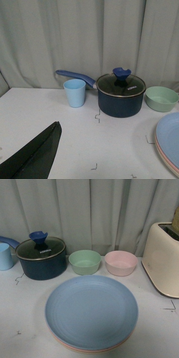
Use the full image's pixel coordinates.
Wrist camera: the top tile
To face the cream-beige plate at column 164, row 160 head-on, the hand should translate thirteen centimetres right and twenty-four centimetres down.
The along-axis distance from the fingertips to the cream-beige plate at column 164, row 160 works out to fourteen centimetres.
